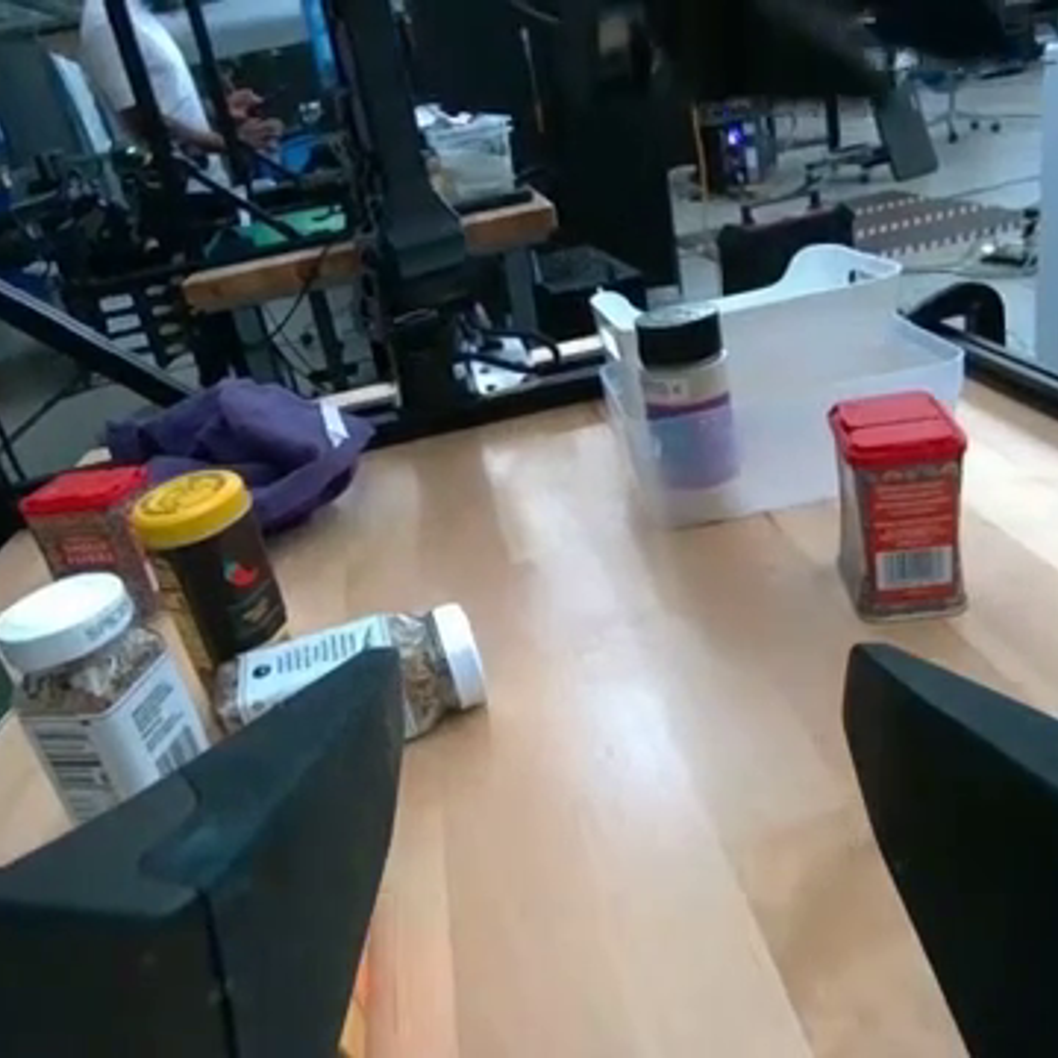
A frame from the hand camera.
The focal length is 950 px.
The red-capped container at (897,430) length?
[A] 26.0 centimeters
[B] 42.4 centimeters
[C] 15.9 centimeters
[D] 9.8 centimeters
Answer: [D]
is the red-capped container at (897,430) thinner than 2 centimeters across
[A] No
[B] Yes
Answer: [A]
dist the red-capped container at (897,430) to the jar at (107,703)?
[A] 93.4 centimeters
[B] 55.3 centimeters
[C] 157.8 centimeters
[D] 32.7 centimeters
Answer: [D]
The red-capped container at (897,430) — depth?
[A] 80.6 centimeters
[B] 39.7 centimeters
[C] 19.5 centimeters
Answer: [B]
